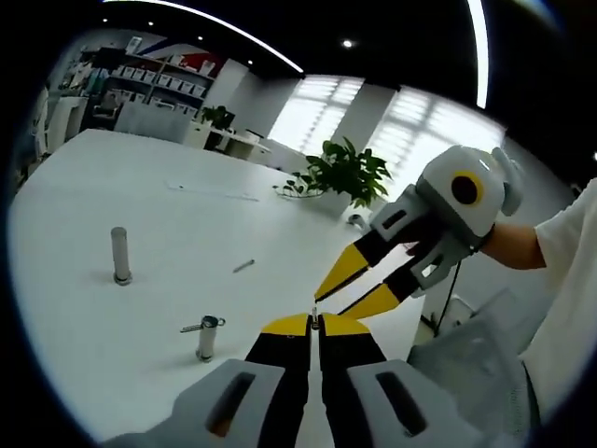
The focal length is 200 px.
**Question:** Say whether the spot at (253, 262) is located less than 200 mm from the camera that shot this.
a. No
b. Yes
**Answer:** a

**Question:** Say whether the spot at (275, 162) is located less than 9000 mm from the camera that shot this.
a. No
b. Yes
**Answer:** b

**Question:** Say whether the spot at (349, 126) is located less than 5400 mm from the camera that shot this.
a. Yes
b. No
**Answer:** a

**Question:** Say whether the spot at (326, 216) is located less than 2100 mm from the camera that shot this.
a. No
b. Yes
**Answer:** b

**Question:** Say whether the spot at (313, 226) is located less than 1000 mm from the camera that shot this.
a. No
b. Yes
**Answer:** b

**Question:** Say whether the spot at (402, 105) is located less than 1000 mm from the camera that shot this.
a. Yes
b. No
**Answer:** b

